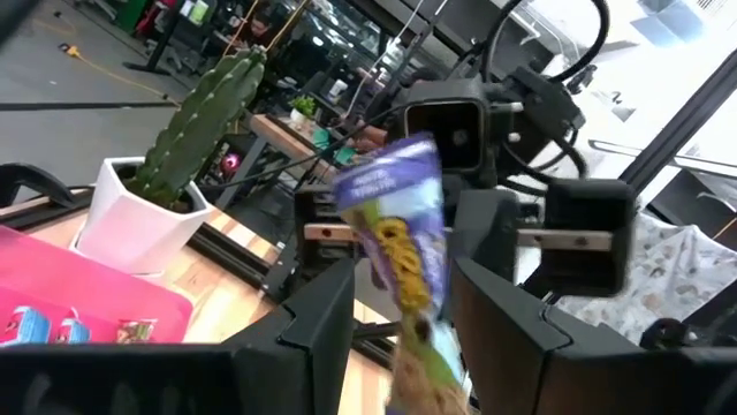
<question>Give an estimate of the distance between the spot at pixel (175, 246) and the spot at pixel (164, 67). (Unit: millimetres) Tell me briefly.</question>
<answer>Between the spot at pixel (175, 246) and the spot at pixel (164, 67), the distance is 5418 millimetres.</answer>
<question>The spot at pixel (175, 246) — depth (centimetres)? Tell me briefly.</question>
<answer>The spot at pixel (175, 246) lies at roughly 53.6 centimetres from the camera.</answer>
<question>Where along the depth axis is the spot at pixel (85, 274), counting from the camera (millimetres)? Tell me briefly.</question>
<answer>The distance from the camera to the spot at pixel (85, 274) is 439 millimetres.</answer>
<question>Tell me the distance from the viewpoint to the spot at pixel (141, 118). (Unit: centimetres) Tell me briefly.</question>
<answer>The spot at pixel (141, 118) lies at roughly 344.6 centimetres from the camera.</answer>
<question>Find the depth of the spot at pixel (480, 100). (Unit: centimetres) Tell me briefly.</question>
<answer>The distance from the camera to the spot at pixel (480, 100) is 20.6 centimetres.</answer>
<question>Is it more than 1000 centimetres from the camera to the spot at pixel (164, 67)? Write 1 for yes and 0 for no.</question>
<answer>0</answer>
